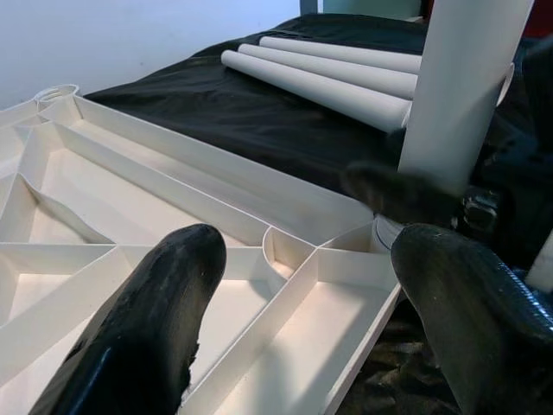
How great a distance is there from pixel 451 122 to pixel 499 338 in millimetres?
115

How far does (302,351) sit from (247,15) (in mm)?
829

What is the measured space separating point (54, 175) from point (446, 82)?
1.223ft

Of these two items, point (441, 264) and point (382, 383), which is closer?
point (441, 264)

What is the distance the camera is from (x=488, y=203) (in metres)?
0.153

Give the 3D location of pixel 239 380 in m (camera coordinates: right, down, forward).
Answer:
(-0.022, 0.093, 0.188)

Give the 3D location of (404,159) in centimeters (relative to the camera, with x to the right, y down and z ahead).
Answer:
(6.2, -2.4, 17.6)

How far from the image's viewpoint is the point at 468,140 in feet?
0.511

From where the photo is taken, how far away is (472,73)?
0.140m

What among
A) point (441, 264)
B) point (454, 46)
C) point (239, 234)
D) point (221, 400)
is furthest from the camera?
point (239, 234)

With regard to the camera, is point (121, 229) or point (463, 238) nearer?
point (463, 238)

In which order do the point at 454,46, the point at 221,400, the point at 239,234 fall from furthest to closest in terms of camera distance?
the point at 239,234 > the point at 221,400 > the point at 454,46

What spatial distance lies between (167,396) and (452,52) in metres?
0.152

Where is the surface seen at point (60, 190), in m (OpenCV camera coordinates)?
(-0.215, -0.016, 0.342)

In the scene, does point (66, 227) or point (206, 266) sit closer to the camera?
point (206, 266)

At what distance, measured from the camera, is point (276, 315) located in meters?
0.202

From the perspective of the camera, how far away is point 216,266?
0.095 metres

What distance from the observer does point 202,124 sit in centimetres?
41.4

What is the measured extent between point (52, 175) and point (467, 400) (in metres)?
0.407

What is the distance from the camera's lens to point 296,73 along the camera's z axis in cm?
42.5

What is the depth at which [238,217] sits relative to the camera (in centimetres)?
25.4

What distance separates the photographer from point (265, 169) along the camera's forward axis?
0.272 m

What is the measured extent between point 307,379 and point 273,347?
2.6cm
